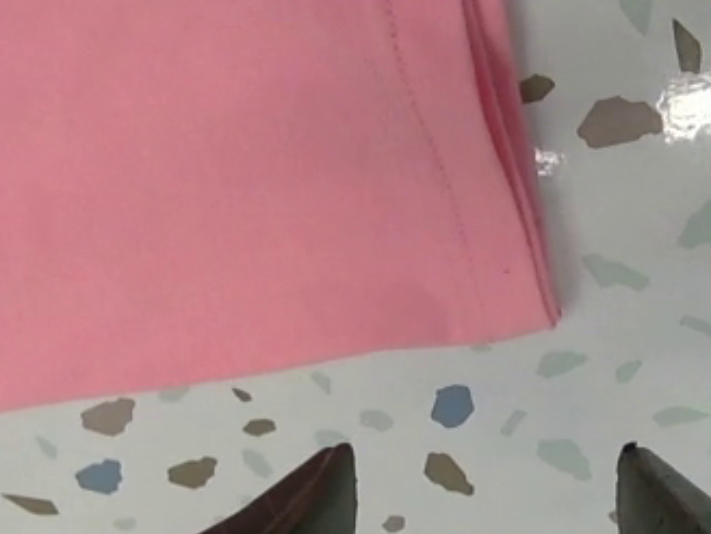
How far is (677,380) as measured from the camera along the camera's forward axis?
228 millimetres

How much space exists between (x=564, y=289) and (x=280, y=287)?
7.6cm

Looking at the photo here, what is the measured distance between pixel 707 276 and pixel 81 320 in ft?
0.577

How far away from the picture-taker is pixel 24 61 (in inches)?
8.92

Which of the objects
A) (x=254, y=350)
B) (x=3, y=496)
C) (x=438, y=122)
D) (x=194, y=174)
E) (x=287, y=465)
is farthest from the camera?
(x=3, y=496)

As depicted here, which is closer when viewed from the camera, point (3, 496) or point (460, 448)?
point (460, 448)

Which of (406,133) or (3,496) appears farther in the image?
(3,496)

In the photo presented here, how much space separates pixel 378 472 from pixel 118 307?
0.090 meters

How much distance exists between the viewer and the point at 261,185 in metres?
0.227

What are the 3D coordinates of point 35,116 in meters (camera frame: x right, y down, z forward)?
(-0.079, -0.037, 0.233)

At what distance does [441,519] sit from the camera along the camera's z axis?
26.8cm

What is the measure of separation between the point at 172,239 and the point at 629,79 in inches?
4.93

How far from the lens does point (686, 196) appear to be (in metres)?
0.204

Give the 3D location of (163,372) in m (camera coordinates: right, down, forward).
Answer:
(-0.056, 0.032, 0.262)

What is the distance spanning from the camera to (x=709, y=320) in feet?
0.713

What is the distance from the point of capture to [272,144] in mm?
222

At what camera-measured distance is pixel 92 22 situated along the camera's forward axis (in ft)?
0.717

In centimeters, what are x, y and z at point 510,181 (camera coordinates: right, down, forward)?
(3.8, -2.1, 21.0)

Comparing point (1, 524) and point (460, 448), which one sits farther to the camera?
point (1, 524)

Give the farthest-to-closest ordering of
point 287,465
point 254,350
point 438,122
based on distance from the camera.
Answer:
1. point 287,465
2. point 254,350
3. point 438,122

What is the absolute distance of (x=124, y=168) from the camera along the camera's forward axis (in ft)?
0.767

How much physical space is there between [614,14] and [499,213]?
0.178 ft

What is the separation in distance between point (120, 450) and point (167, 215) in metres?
0.088
